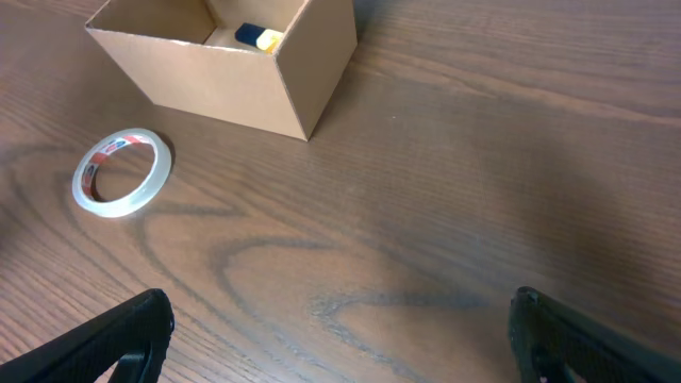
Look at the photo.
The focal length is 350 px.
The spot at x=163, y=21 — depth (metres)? about 0.36 m
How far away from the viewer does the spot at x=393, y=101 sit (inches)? about 13 in
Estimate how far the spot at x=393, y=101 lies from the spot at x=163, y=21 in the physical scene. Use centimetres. about 25 cm
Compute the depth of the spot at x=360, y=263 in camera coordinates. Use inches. about 10 in
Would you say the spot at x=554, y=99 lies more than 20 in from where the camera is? nope
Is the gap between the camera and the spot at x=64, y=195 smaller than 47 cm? yep
